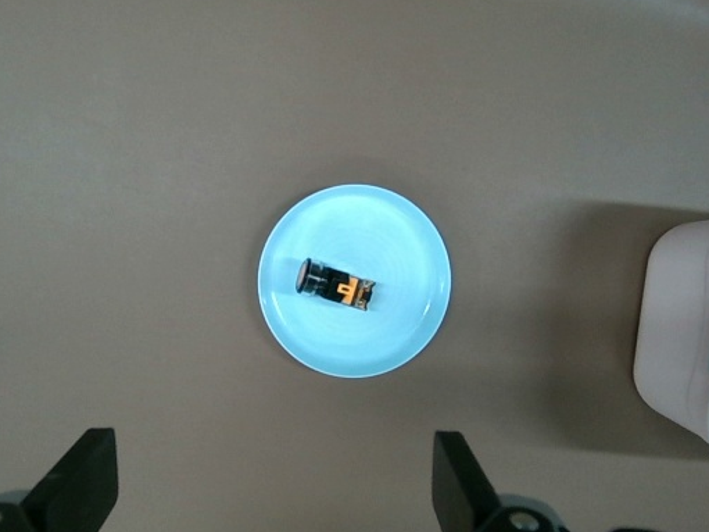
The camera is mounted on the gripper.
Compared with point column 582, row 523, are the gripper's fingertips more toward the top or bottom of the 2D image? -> top
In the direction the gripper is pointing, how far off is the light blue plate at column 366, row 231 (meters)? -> about 0.370 m
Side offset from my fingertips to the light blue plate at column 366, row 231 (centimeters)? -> 6.7 cm to the right
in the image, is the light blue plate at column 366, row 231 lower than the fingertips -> no
